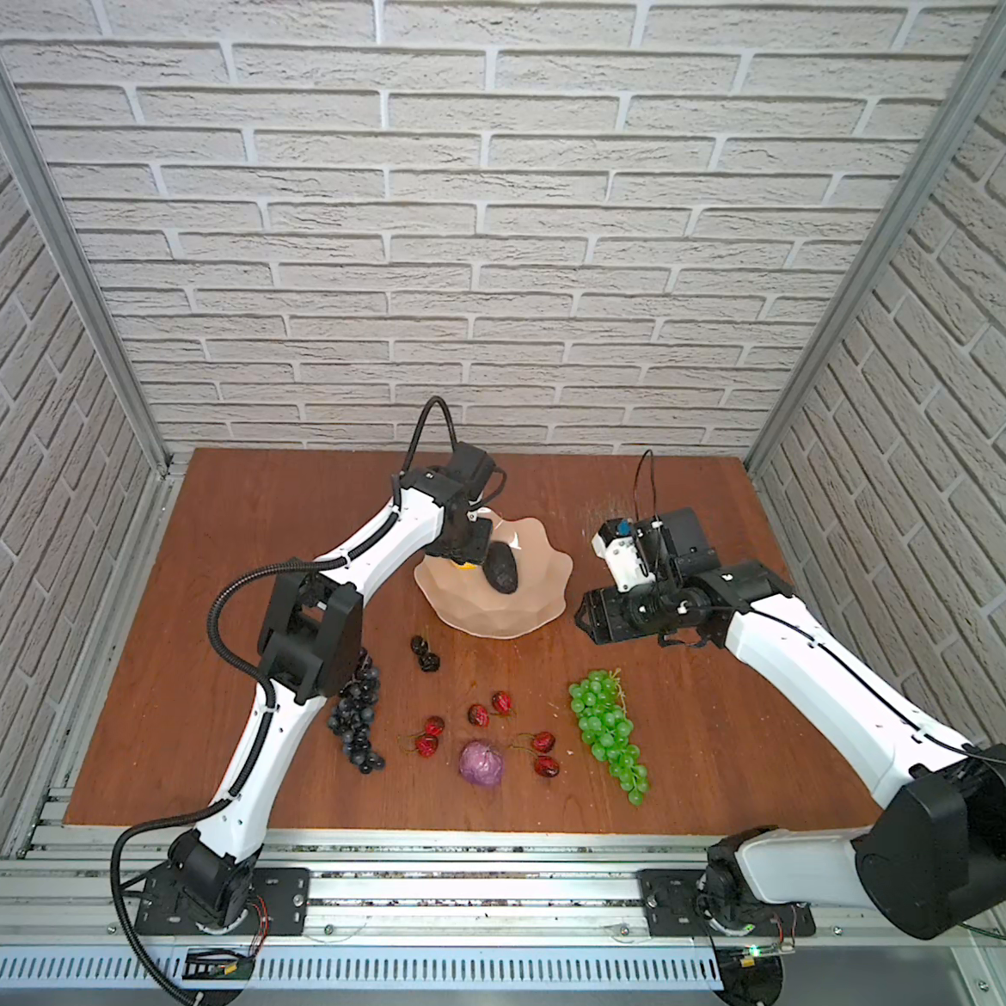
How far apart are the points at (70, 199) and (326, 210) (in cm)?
36.4
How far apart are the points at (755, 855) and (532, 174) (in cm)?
88.2
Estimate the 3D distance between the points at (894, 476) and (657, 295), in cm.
44.9
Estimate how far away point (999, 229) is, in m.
0.749
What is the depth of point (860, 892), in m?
0.506
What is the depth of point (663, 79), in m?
0.781
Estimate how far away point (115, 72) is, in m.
0.773
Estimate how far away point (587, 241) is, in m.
0.951
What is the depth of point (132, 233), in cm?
93.2
